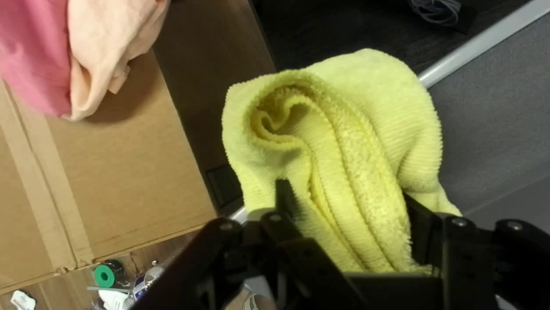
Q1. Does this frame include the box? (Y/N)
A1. Y

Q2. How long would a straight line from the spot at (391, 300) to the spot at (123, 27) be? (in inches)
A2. 10 inches

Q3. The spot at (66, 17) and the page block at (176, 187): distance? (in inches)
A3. not in frame

